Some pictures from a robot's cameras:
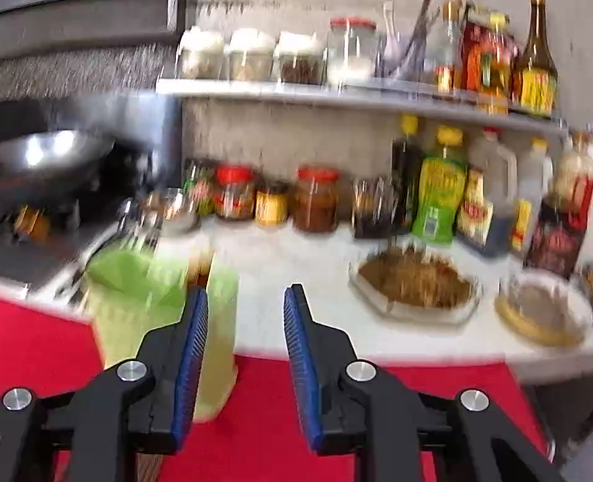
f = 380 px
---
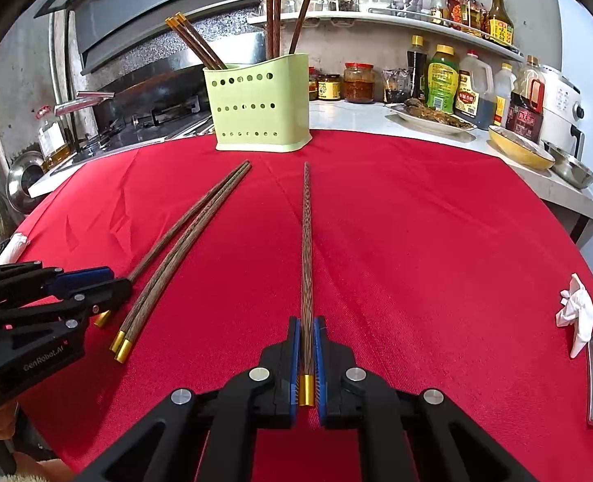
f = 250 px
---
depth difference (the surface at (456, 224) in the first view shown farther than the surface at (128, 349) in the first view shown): 18 in
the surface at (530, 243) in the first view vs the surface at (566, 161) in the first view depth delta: 4 in
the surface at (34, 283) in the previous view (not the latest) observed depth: 19 in
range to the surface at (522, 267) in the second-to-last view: 27 in
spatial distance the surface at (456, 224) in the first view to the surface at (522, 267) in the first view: 7 in
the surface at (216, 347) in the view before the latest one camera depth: 13 in
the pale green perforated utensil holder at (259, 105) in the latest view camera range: 12 in
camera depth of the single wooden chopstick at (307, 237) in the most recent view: 7 in
